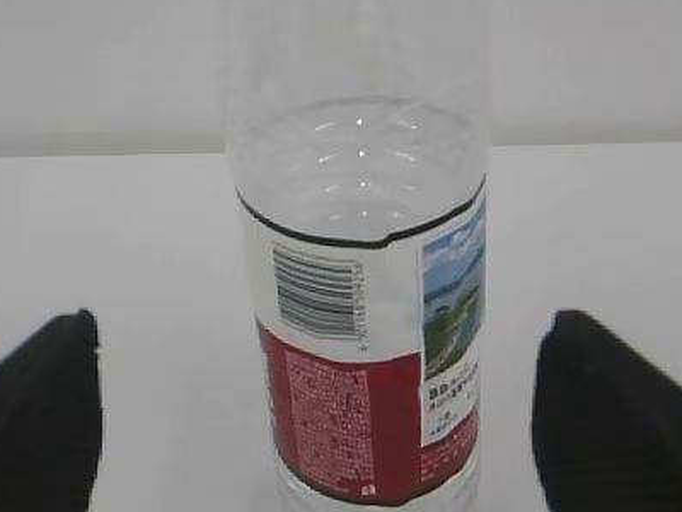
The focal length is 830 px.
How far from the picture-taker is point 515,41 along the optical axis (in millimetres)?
418

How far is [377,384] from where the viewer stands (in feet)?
0.683

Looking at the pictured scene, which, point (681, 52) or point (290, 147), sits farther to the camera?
point (681, 52)

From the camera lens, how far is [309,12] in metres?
0.164

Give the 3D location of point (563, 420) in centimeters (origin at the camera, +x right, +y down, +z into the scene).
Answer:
(2.8, 2.0, 10.9)

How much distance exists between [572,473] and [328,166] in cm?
8.8

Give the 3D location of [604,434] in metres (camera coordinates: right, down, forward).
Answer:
(0.029, 0.020, 0.098)

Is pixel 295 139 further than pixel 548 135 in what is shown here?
No

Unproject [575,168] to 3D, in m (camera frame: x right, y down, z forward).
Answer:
(0.117, -0.044, 0.420)

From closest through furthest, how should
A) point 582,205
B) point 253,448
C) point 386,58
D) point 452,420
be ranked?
point 386,58, point 452,420, point 253,448, point 582,205

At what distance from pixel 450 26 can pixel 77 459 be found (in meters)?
0.347

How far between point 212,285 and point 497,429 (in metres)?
0.135

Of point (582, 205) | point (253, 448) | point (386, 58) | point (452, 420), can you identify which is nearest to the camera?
point (386, 58)

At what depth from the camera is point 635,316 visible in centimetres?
33.6

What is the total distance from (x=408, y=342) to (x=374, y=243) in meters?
0.031

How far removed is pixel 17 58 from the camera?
43.6cm

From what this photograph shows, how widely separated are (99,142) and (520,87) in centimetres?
23.4

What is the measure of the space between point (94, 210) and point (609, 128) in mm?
271

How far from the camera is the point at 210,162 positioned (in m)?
0.441

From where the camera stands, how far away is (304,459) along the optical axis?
0.772 ft

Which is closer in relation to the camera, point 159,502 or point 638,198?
point 159,502

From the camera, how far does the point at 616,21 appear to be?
0.409 metres

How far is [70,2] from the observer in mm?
415
